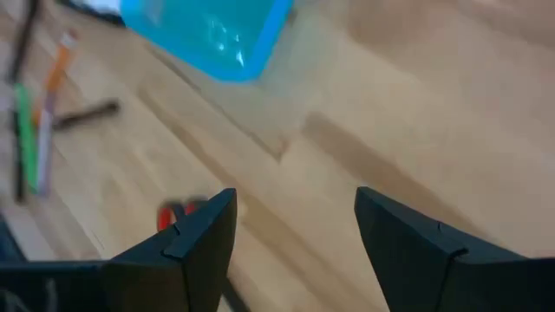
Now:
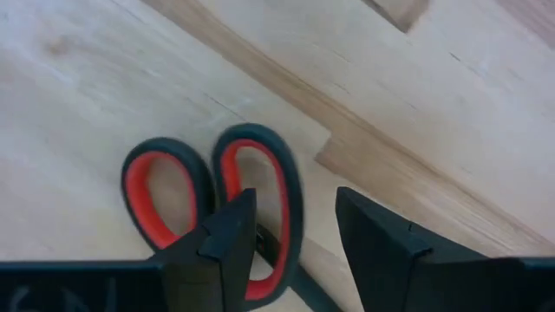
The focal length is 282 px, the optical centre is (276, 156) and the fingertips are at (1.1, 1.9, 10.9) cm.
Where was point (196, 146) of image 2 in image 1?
[183, 205]
